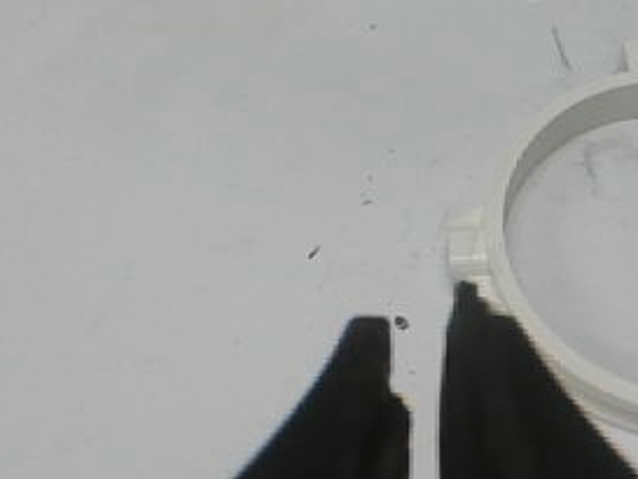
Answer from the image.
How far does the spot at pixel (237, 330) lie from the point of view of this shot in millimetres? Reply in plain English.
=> It's about 365 mm away.
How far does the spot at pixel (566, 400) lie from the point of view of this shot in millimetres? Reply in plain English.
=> It's about 102 mm away.
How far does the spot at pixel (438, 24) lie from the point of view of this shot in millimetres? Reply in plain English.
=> It's about 418 mm away.
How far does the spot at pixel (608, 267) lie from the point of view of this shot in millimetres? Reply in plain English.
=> It's about 361 mm away.
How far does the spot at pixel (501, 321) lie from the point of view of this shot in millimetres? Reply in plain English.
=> It's about 121 mm away.
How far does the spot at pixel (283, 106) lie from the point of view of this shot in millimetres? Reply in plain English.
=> It's about 406 mm away.
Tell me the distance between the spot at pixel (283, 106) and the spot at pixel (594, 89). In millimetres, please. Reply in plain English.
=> It comes to 109 mm.
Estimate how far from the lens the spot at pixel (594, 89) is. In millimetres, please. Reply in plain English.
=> 382 mm from the camera.
